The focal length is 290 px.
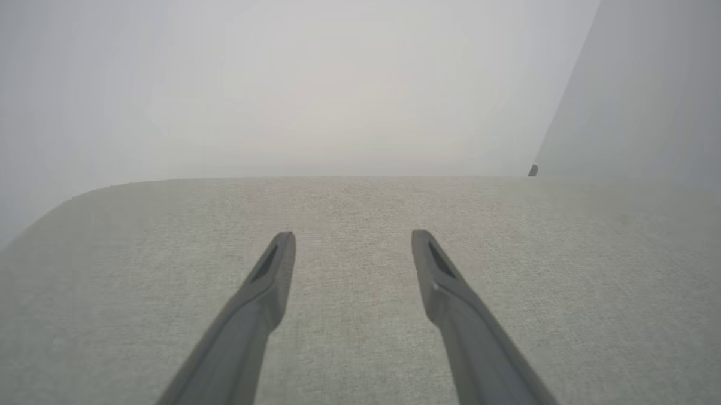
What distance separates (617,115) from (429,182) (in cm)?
45.0

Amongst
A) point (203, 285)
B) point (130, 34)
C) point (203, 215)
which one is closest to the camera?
point (203, 285)

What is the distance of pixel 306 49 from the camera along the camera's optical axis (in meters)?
0.517

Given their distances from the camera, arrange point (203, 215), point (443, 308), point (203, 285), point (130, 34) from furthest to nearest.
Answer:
point (130, 34) > point (203, 215) > point (203, 285) > point (443, 308)

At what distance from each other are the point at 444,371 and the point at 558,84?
678mm

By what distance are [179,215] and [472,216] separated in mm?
341

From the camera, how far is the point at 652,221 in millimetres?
362

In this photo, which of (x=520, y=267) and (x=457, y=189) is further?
(x=457, y=189)

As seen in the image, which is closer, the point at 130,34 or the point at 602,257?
the point at 602,257

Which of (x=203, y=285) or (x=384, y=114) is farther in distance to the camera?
(x=384, y=114)

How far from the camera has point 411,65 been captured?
55.7cm

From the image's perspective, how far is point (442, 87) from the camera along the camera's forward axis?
1.938ft

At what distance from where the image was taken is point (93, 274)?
259mm

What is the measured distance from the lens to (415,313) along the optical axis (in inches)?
9.07

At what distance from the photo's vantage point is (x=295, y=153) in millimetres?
630

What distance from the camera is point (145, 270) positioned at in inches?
10.30

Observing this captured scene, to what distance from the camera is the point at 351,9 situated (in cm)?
48.8

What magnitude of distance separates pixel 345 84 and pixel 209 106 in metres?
0.269

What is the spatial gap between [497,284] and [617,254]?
0.505ft

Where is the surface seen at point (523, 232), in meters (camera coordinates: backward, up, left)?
(-0.319, -0.032, -0.178)

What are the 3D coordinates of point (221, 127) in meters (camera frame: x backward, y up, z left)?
(-0.578, 0.153, 0.280)

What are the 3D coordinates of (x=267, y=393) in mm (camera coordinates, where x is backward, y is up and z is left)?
(-184, -119, 58)

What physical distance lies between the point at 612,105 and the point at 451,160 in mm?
326
